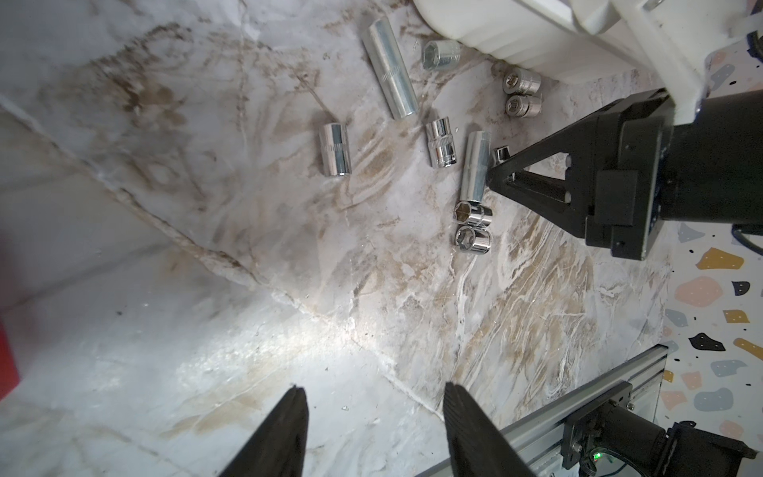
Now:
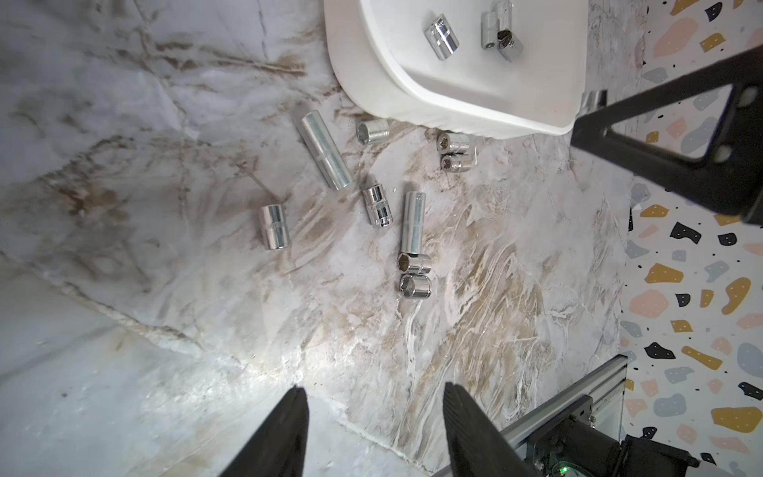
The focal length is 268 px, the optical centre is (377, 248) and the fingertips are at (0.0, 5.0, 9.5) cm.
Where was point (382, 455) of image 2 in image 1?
[427, 418]
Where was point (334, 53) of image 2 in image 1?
out of view
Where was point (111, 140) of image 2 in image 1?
[167, 28]
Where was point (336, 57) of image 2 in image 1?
out of view
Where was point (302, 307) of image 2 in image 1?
[357, 249]
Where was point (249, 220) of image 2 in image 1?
[308, 143]
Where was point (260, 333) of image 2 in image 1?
[315, 272]
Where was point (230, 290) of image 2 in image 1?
[286, 220]
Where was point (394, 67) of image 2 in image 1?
out of view
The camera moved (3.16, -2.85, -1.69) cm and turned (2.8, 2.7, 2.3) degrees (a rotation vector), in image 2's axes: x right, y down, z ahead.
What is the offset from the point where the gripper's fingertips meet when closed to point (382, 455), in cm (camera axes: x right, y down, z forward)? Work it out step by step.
In image 1: (427, 418)
Lens distortion: small
Without the rotation = (427, 418) rotated by (-2.8, -2.7, -2.3) degrees = (423, 433)
Disparity in x = 423 - 382 = 41 px
Pixels from centre = 423 - 377 = 46 px
Depth = (focal length × move right - pixels from centre × move ahead) / disparity = (268 × 3.16 - 46 × (-1.69)) / 41 = (846.88 - (-77.74)) / 41 = 924.62 / 41 = 22.6 cm
Right of the camera ≈ 0.5 cm
Down from the camera ≈ 16.3 cm
Offset = (right, down, depth) - fingertips = (0.5, 16.3, 22.6) - (0.0, 5.0, 9.5) = (0.5, 11.3, 13.1) cm
Would closing now pinch that exact spot? no
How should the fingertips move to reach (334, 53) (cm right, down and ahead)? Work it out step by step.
In image 1: out of view, so can't triangulate
Estimated depth ≈ 16.8 cm
Right of the camera ≈ -2.7 cm
Down from the camera ≈ -11.4 cm
Offset = (right, down, depth) - fingertips = (-2.7, -11.4, 16.8) - (0.0, 5.0, 9.5) = (-2.7, -16.4, 7.3) cm
Would closing now pinch that exact spot? no
